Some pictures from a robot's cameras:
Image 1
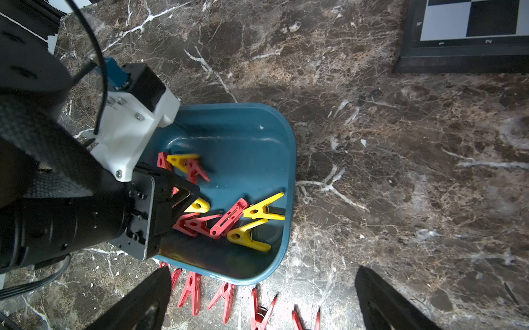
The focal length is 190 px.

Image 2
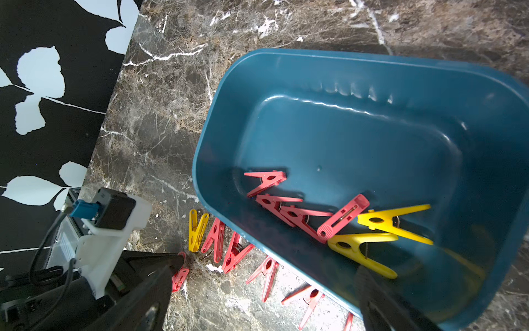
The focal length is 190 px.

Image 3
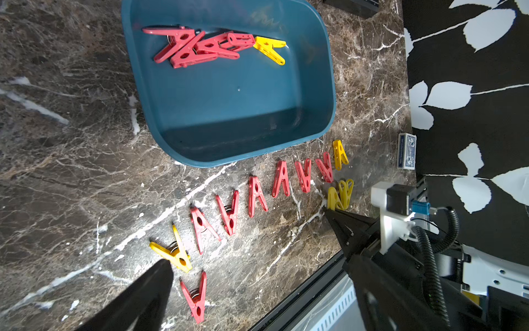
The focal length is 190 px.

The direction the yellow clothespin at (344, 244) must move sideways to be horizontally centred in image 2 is left.
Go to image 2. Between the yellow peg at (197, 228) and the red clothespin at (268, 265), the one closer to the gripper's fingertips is the red clothespin.
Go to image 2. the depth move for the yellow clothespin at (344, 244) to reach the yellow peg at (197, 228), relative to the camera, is farther
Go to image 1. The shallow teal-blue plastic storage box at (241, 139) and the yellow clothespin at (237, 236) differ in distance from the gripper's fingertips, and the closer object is the yellow clothespin.
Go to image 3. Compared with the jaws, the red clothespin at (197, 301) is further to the left in the image.
